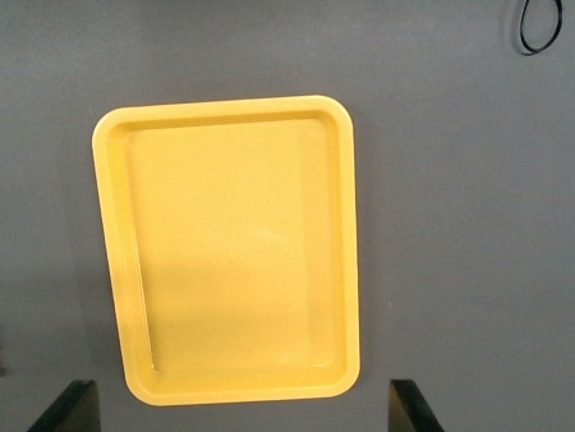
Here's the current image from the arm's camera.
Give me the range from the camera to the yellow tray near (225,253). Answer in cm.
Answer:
55.4
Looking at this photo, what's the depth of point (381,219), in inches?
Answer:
21.7
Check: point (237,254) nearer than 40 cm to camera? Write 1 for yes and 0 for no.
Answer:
0
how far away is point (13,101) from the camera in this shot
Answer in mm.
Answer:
515
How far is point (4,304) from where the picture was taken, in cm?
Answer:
56.2
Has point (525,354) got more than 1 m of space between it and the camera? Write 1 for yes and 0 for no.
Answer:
0
